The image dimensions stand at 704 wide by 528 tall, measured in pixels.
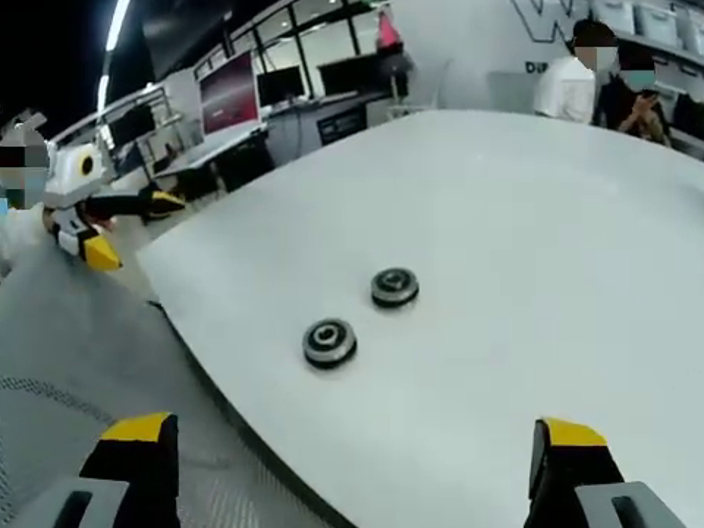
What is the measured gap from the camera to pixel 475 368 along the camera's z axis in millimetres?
202

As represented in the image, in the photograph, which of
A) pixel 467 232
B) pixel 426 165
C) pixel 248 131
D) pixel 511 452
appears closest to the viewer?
pixel 511 452

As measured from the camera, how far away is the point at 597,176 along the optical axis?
1.346ft

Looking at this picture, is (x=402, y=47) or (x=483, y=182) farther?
(x=402, y=47)

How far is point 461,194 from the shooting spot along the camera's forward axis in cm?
42.9

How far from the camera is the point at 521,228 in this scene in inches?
13.01

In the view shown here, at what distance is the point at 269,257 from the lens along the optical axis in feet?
1.288

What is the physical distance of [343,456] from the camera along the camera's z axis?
0.169 meters

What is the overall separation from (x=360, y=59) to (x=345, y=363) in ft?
11.116

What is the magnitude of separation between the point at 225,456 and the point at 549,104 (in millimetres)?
1371

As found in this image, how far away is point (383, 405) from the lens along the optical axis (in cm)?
19.5

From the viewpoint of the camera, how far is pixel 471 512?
0.397 ft

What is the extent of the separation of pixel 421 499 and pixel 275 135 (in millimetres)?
2578

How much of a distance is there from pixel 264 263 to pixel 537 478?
36.4 cm

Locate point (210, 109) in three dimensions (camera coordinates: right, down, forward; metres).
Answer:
(-0.468, -0.514, 0.858)

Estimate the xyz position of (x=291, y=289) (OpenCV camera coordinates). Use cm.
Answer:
(-6.5, 2.7, 32.5)

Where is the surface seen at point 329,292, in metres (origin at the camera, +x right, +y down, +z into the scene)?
(-0.023, 0.029, 0.308)

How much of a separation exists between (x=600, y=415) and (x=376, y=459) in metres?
0.154

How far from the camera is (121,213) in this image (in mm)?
300

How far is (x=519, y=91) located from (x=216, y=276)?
5.175 feet

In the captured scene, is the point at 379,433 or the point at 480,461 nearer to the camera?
the point at 480,461

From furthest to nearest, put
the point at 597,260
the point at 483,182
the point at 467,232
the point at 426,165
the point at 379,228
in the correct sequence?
the point at 426,165
the point at 483,182
the point at 379,228
the point at 467,232
the point at 597,260

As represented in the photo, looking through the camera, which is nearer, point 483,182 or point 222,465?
point 222,465
